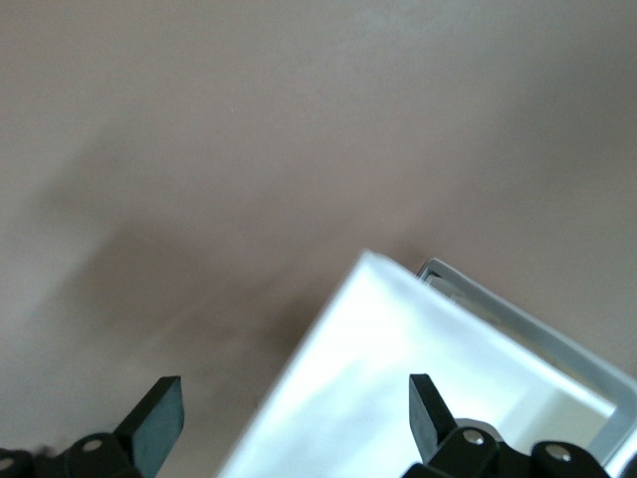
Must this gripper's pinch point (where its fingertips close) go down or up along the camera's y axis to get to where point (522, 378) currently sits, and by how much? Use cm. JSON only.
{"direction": "down", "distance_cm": 4.2}

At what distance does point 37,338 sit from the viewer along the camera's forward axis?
1.410ft

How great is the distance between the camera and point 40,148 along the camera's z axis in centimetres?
39.3

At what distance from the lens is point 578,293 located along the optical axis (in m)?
0.455

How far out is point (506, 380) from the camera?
0.918 feet

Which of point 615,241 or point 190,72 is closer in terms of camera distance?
point 190,72

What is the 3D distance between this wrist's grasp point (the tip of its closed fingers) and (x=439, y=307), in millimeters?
148

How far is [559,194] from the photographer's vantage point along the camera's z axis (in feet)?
1.415

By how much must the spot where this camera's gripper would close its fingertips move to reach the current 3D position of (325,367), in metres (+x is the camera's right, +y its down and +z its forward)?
(0.014, 0.032, 0.115)

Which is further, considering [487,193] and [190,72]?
[487,193]

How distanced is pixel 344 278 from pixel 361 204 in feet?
0.280

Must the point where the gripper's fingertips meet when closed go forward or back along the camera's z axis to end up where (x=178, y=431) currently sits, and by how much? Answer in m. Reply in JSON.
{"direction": "back", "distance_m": 0.019}

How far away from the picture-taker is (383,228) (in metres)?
0.430

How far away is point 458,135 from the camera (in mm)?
414

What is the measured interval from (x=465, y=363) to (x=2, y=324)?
48.0 cm

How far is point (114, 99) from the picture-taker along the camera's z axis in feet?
1.274

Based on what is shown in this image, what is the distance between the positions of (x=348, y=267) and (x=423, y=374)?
292 millimetres

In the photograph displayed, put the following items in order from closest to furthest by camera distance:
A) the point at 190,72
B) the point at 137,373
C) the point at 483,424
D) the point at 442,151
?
the point at 483,424 → the point at 190,72 → the point at 442,151 → the point at 137,373

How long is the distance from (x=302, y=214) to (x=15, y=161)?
301 mm

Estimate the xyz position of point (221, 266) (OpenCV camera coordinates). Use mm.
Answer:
(-110, 29, 428)

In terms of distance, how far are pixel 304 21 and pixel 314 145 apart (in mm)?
123

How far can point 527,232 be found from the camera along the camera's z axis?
0.438m

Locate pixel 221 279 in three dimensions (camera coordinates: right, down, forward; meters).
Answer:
(-0.111, 0.043, 0.430)

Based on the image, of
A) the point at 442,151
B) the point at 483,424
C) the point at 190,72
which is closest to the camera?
the point at 483,424

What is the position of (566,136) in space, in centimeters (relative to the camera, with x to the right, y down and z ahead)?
(27.0, -11.4, 41.9)

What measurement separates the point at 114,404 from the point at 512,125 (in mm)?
552

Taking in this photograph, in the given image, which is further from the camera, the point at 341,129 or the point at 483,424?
the point at 341,129
